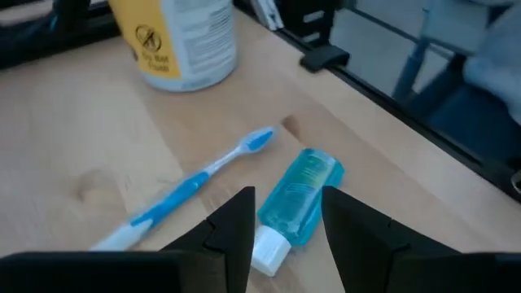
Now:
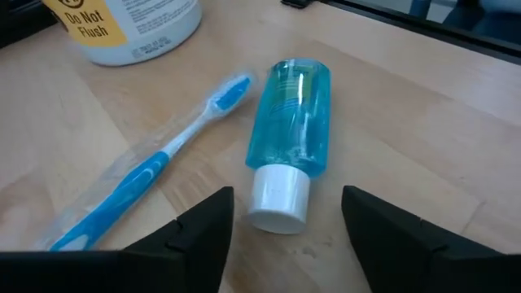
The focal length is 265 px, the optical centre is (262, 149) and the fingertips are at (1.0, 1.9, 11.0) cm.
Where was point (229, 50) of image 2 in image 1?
[256, 98]
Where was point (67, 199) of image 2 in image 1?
[132, 192]
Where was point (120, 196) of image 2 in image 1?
[176, 196]
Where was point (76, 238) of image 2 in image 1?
[145, 220]
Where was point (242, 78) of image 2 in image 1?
[268, 131]
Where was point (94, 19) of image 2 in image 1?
[162, 60]
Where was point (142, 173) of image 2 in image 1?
[191, 184]
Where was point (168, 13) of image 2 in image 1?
[215, 62]
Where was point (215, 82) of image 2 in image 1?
[245, 125]
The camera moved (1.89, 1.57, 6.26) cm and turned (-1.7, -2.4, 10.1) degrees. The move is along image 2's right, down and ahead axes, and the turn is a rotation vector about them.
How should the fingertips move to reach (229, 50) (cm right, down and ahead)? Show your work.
Same point in image 1: (256, 98)
Lens distortion: small
Corrected for the turn = (256, 98) rotated by (1.7, 2.4, -10.1) degrees = (257, 91)
Disparity in y = 91 - 50 = 41 px
Pixels from centre = 91 - 149 = -58 px
Depth = (focal length * move down - pixels from centre * move ahead) / disparity = (265 * 1.57 - (-58) * 6.26) / 41 = (416.05 - (-363.08)) / 41 = 779.13 / 41 = 19.0 cm
Right of the camera = (x - centre x) * depth / focal length = (229 - 262) * 19.0 / 265 = -2.4 cm
Down from the camera = (y - centre y) * depth / focal length = (50 - 149) * 19.0 / 265 = -7.1 cm
From the fingertips = (right, down, depth) - fingertips = (-2.4, -7.1, 19.0) - (1.0, 1.9, 11.0) = (-3.4, -9.0, 8.0) cm
Would the fingertips close on that exact spot? no
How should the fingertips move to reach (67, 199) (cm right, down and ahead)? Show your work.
Same point in image 1: (132, 192)
Lens distortion: small
Corrected for the turn = (132, 192) rotated by (1.7, 2.4, -10.1) degrees = (155, 204)
Disparity in x = 155 - 67 = 88 px
Pixels from centre = 155 - 262 = -107 px
Depth = (focal length * move right - pixels from centre * move ahead) / disparity = (265 * 1.89 - (-107) * 6.26) / 88 = (500.85 - (-669.82)) / 88 = 1170.67 / 88 = 13.3 cm
Right of the camera = (x - centre x) * depth / focal length = (67 - 262) * 13.3 / 265 = -9.8 cm
Down from the camera = (y - centre y) * depth / focal length = (199 - 149) * 13.3 / 265 = 2.5 cm
From the fingertips = (right, down, depth) - fingertips = (-9.8, 2.5, 13.3) - (1.0, 1.9, 11.0) = (-10.8, 0.6, 2.3) cm
Would the fingertips close on that exact spot? no
